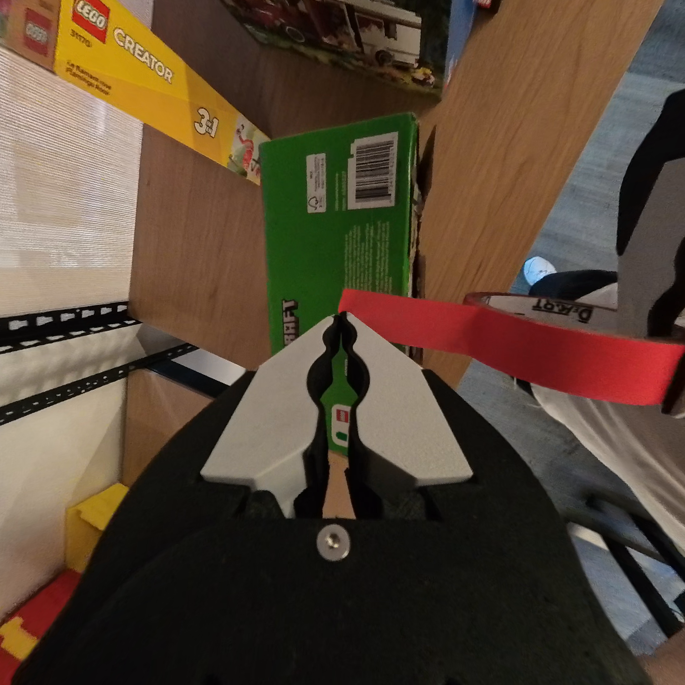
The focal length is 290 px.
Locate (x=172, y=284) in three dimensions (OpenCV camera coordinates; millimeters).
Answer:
(-305, -103, 514)

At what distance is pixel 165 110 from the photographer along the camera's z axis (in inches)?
9.96

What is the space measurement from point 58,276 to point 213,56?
387 millimetres

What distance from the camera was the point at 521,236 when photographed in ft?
1.192

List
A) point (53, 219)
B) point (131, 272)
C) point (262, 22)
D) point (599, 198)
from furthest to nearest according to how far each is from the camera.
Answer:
point (599, 198)
point (131, 272)
point (53, 219)
point (262, 22)

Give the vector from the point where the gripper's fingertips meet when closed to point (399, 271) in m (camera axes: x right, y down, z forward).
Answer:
(0.032, -0.025, 0.007)

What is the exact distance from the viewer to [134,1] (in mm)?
391

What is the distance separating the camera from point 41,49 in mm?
182

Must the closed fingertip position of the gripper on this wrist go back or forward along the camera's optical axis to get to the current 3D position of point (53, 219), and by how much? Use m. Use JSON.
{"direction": "forward", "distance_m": 0.243}

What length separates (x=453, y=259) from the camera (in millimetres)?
390

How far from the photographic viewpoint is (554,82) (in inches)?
12.56

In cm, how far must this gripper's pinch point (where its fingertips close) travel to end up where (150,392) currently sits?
61.1

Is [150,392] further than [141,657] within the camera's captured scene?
Yes

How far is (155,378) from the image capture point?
23.11 inches

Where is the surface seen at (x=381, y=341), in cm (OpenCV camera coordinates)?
(1.5, 0.0, 11.1)

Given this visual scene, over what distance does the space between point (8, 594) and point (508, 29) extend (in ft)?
3.905

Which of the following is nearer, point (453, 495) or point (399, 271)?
point (453, 495)

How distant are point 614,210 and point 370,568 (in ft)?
5.833

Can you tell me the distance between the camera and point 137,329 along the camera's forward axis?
0.597 meters

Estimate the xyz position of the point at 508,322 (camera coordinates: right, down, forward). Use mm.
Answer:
(73, -9, 126)

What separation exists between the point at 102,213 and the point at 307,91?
36.0 cm

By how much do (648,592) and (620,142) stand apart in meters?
2.018

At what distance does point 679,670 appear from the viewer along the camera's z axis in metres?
0.234

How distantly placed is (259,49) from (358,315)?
460 mm

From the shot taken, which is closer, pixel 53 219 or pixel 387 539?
pixel 387 539

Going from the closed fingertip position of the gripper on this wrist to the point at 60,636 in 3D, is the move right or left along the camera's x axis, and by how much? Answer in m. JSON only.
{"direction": "left", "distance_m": 0.042}

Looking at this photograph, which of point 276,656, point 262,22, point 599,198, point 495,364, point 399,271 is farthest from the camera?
point 599,198
